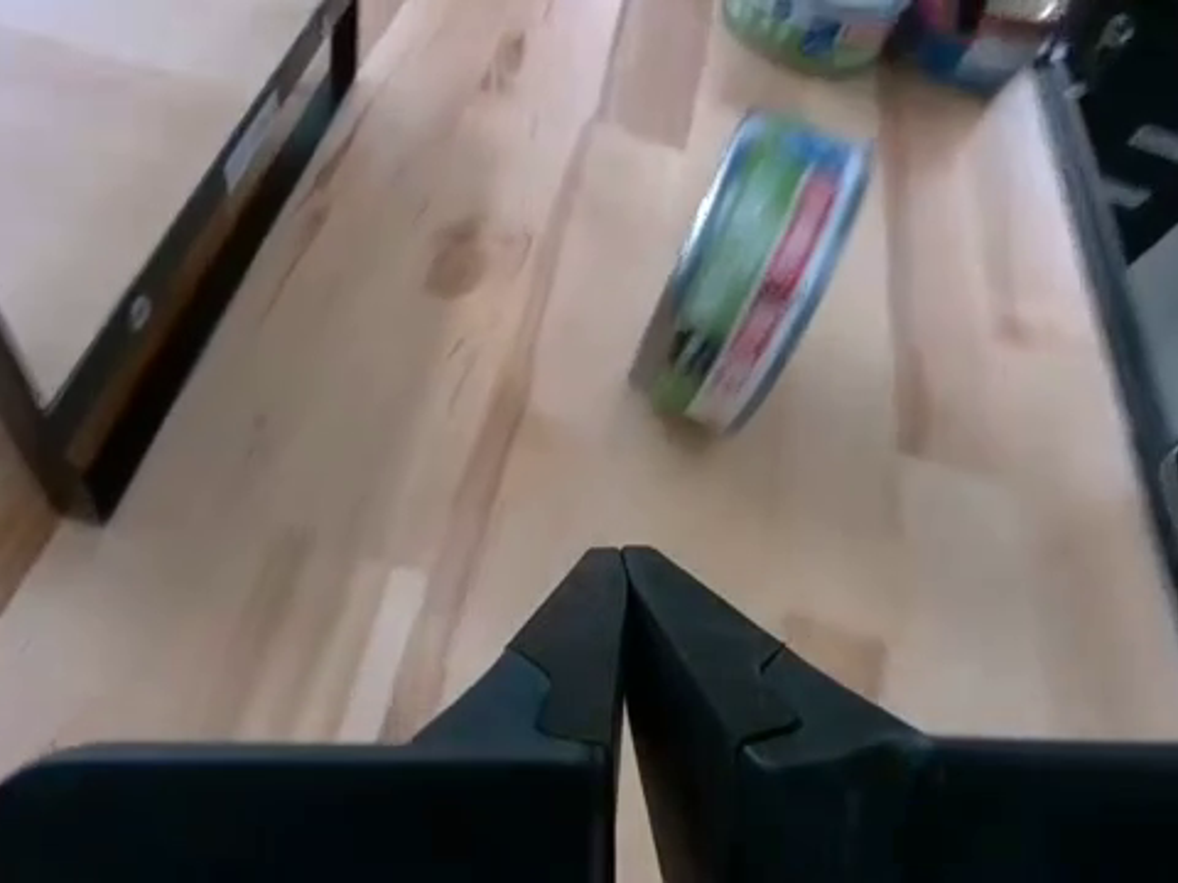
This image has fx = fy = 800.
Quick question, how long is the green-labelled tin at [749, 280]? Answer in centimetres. 8.0
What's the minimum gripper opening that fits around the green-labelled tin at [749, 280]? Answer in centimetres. 3.5
